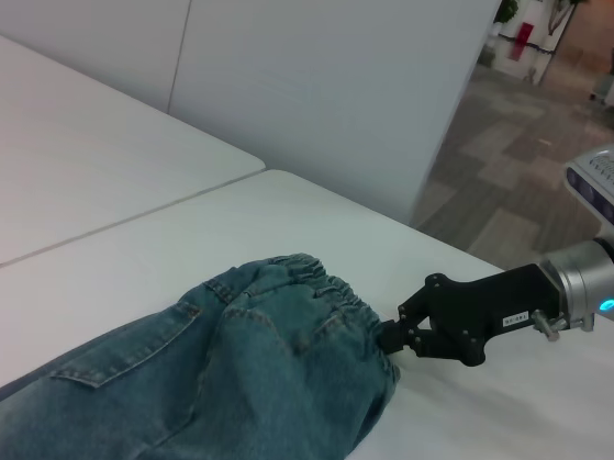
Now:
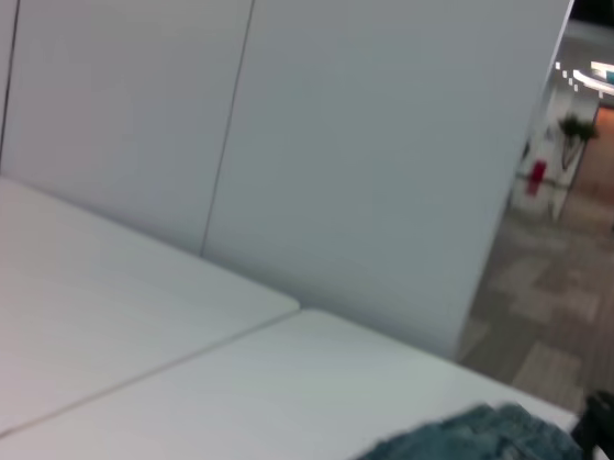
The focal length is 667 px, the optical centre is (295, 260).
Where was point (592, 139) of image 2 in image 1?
[582, 3]
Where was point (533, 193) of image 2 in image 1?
[516, 57]
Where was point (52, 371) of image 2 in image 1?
[26, 217]
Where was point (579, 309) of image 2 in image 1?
[545, 177]
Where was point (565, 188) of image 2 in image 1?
[548, 53]
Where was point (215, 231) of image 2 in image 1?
[185, 85]
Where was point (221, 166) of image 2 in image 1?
[190, 17]
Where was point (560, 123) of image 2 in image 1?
out of view
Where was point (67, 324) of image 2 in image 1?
[39, 173]
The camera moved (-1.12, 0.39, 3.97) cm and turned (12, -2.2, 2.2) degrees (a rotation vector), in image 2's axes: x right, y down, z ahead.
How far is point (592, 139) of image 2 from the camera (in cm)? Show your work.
Same point in image 1: (582, 3)
Lens distortion: small
Corrected for the turn = (582, 3) rotated by (-12, 2.2, -2.2) degrees = (588, 140)
Disparity in x = 588 − 592 = -4 px, too small to triangulate
Depth ≈ 509.3 cm
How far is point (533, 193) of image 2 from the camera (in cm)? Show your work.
Same point in image 1: (516, 57)
Lens distortion: small
Corrected for the turn = (516, 57) rotated by (-12, 2.2, -2.2) degrees = (530, 192)
Disparity in x = 530 − 533 = -3 px, too small to triangulate
Depth ≈ 531.1 cm
